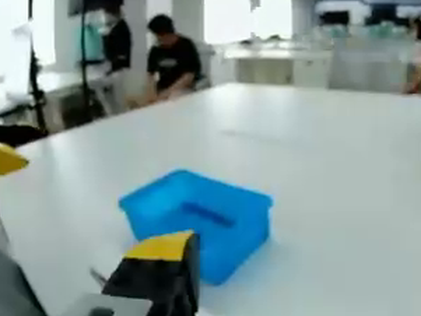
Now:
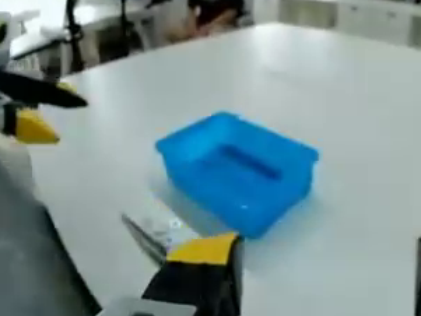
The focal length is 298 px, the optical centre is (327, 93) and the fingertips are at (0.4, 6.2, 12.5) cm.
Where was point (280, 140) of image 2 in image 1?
[236, 191]
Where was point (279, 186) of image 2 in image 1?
[237, 233]
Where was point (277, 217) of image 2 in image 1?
[238, 263]
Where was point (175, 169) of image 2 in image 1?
[138, 225]
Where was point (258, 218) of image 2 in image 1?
[217, 263]
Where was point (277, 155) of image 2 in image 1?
[234, 205]
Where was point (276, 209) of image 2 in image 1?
[236, 255]
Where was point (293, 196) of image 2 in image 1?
[251, 242]
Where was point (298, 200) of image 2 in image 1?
[257, 246]
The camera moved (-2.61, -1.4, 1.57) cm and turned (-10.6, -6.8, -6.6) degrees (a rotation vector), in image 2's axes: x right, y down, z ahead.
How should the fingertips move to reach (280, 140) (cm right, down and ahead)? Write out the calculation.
Same point in image 1: (236, 191)
Lens distortion: too large to triangulate
Depth by eye ≈ 35.9 cm
Right of the camera = (x − centre x) × depth / focal length = (280 − 327) × 35.9 / 298 = -5.7 cm
Down from the camera = (y − centre y) × depth / focal length = (140 − 93) × 35.9 / 298 = 5.7 cm
From the fingertips = (right, down, depth) − fingertips = (-5.7, 5.7, 35.9) − (0.4, 6.2, 12.5) = (-6.1, -0.5, 23.4) cm
Would the fingertips close on that exact spot? no
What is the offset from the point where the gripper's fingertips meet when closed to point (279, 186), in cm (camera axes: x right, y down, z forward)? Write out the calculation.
Same point in image 1: (237, 233)
Lens distortion: too large to triangulate
Depth by eye ≈ 27.1 cm
Right of the camera ≈ -4.6 cm
Down from the camera ≈ 8.8 cm
From the fingertips = (right, down, depth) − fingertips = (-4.6, 8.8, 27.1) − (0.4, 6.2, 12.5) = (-5.0, 2.6, 14.6) cm
Would the fingertips close on that exact spot? no
